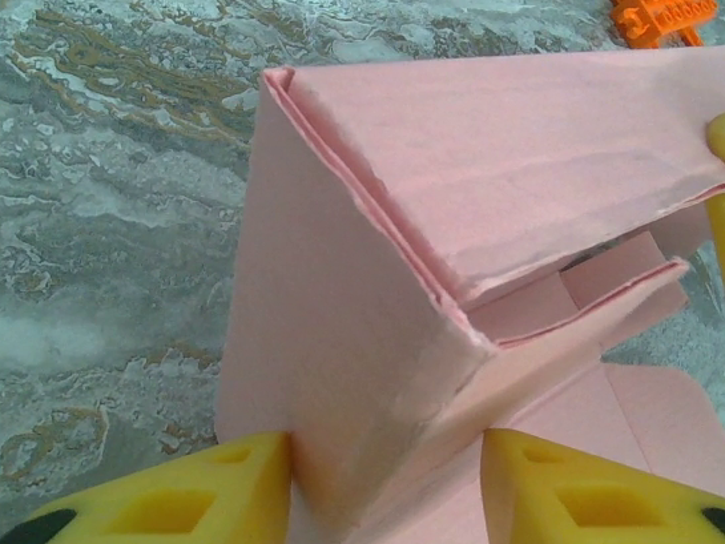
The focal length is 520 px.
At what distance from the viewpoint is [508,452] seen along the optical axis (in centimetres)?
7.8

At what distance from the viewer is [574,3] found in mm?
301

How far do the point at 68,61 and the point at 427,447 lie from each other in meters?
0.15

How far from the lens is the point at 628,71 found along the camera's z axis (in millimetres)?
105

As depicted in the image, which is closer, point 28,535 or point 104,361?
point 28,535

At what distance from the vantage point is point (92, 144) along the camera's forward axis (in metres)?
0.15

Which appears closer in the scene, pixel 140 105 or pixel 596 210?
pixel 596 210

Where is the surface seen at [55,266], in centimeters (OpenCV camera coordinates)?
(-7.7, -0.1, 13.2)

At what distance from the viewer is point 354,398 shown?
71mm

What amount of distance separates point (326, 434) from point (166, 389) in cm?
7.0

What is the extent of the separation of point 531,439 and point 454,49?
199mm

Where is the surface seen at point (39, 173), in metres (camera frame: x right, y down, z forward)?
(-0.084, -0.026, 0.137)

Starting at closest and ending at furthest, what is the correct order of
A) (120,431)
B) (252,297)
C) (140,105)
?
1. (252,297)
2. (120,431)
3. (140,105)

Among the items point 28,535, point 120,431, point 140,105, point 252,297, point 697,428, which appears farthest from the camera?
point 697,428

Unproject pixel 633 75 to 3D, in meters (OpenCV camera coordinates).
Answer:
(0.056, -0.041, 0.105)

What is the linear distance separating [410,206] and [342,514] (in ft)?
0.19

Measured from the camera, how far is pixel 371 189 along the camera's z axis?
0.06 metres

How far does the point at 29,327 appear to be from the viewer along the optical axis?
12.5 centimetres

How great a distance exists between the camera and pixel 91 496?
0.225ft

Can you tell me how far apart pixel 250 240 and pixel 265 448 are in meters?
0.03

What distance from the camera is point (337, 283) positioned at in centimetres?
6.6

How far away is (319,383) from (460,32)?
0.21 meters

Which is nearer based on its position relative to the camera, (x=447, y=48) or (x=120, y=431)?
(x=120, y=431)
